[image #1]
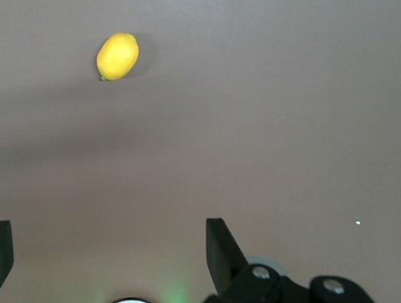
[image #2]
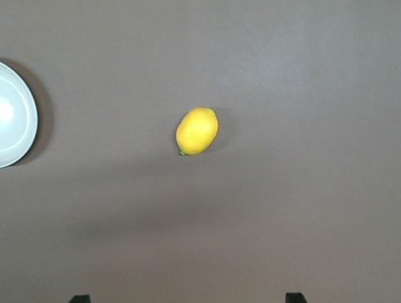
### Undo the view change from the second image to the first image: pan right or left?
left

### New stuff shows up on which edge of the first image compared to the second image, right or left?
right

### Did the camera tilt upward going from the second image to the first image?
no

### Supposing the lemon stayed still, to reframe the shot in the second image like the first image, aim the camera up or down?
down

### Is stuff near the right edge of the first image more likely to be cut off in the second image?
yes

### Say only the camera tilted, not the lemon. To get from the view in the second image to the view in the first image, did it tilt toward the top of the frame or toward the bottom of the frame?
toward the bottom of the frame

